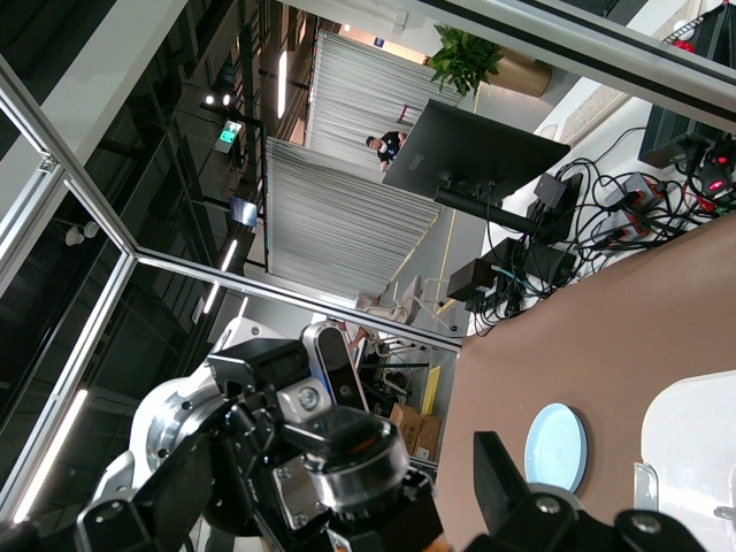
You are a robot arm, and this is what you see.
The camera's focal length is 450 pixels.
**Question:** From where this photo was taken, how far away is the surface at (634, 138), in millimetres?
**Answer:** About 936 millimetres.

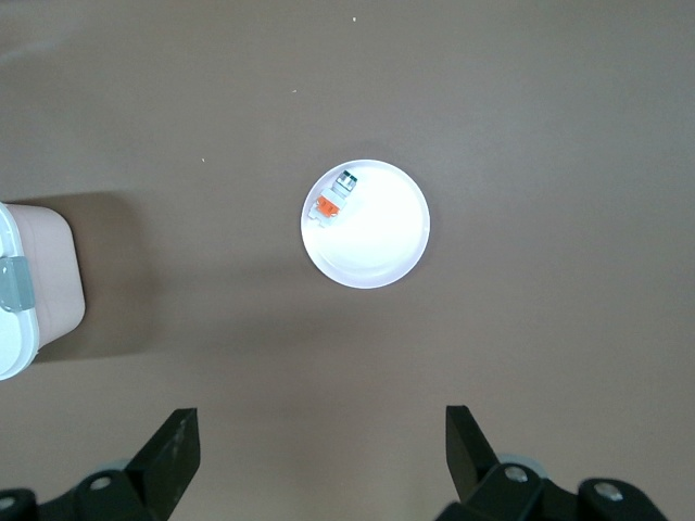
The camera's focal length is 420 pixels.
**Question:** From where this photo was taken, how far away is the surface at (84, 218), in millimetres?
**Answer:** About 639 millimetres.

